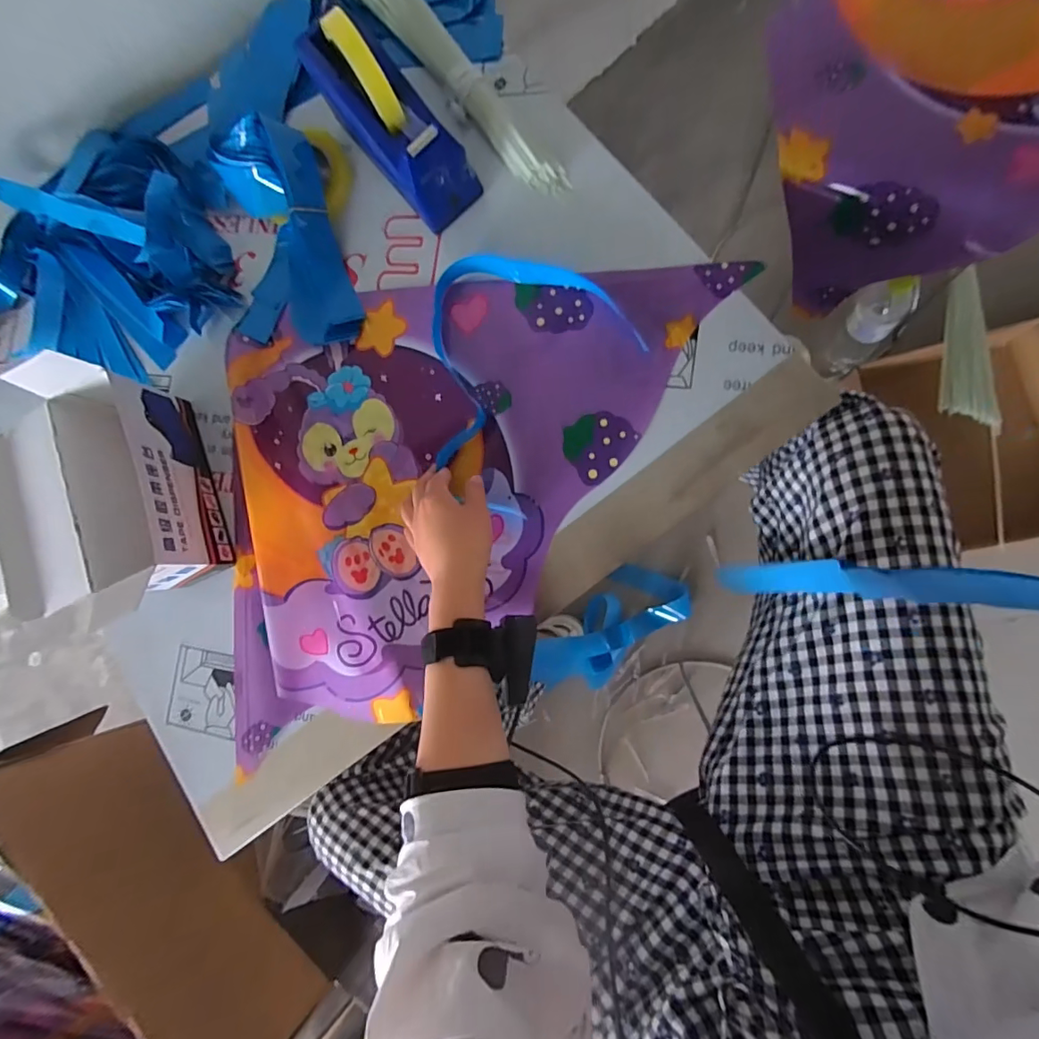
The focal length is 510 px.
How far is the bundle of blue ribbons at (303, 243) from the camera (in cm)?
57.2
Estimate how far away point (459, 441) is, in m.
0.522
